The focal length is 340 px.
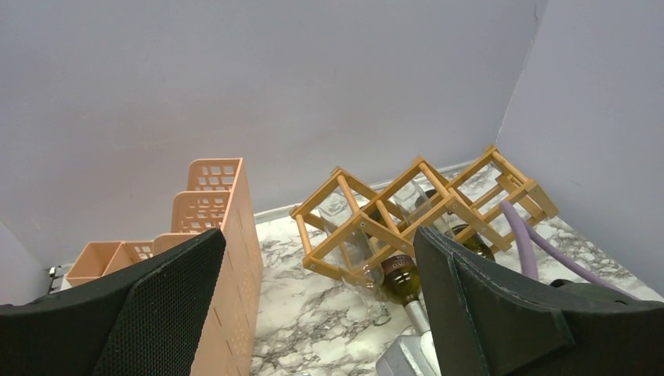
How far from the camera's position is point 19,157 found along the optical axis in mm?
569

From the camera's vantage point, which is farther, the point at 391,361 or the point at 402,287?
the point at 402,287

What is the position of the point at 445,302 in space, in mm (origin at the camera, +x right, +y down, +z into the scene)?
(37, 37, 112)

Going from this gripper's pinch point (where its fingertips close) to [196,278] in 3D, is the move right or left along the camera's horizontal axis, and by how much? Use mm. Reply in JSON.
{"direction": "left", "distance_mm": 41}

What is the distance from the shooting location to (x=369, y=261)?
567 millimetres

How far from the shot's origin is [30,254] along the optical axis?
2.198ft

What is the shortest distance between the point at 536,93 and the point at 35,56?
1036 millimetres

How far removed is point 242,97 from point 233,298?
14.93 inches

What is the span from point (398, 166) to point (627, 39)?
1.757 feet

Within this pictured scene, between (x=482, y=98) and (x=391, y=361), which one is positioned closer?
(x=391, y=361)

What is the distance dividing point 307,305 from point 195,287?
0.555 meters

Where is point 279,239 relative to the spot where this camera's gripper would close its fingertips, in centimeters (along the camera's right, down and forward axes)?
(-11.8, 8.8, 62.2)

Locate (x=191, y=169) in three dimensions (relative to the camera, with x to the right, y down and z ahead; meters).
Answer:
(-0.229, -0.036, 0.538)

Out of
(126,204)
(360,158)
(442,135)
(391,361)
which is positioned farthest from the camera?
(442,135)

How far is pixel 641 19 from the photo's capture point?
636 millimetres

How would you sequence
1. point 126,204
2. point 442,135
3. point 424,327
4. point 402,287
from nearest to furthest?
point 424,327
point 402,287
point 126,204
point 442,135

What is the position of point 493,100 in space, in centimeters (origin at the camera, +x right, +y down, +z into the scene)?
(43.3, -25.0, 92.0)

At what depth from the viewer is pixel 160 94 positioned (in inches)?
23.33

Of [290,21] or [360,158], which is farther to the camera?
[360,158]

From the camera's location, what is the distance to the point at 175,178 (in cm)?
69.9

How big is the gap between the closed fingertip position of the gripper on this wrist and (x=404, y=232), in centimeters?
42.2

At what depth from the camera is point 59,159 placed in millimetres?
593

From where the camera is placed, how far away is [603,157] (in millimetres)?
754

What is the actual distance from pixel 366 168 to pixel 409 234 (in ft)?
1.201

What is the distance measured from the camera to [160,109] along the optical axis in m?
0.608

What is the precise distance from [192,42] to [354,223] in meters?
0.404

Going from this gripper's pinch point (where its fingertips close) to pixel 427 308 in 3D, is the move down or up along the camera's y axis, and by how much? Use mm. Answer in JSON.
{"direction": "down", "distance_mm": 27}
